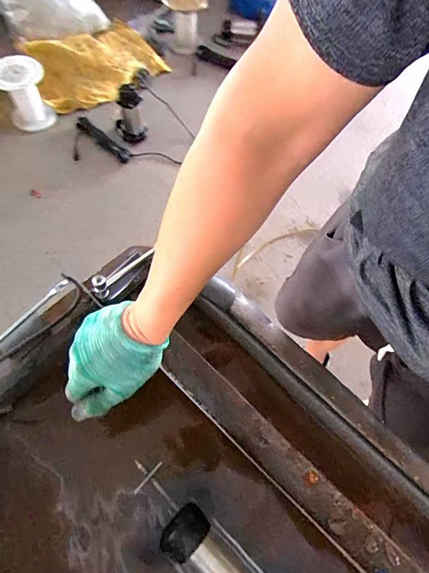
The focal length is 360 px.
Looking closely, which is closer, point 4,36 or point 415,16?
point 415,16

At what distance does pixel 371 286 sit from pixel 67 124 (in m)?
1.608

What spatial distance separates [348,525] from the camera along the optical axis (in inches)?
16.02

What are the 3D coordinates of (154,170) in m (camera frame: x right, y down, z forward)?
(-0.261, -0.507, 1.579)

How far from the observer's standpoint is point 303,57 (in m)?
0.231

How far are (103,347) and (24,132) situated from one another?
157.5cm

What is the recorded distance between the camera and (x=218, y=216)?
12.12 inches

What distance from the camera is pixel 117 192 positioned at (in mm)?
1566

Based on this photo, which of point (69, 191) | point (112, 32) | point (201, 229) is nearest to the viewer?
point (201, 229)

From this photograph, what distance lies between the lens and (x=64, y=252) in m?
1.632

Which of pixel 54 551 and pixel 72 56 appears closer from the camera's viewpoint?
pixel 54 551

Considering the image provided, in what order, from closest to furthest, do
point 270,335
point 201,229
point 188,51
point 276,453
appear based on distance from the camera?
point 201,229
point 276,453
point 270,335
point 188,51

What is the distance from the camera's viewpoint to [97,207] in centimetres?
155.7

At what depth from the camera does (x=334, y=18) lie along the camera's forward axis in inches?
7.86

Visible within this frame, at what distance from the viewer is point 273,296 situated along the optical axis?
1407mm

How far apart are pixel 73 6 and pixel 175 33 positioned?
1.925 ft

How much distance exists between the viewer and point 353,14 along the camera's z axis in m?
0.194

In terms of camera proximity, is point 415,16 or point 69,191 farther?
point 69,191

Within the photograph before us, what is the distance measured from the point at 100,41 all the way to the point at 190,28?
0.607m

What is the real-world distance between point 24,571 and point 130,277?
0.448 m

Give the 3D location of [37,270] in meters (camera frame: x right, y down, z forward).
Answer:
(-0.792, -0.072, 1.612)

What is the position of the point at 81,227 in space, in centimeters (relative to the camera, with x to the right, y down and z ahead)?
(-58.8, -26.2, 159.7)

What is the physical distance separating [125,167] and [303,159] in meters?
1.414
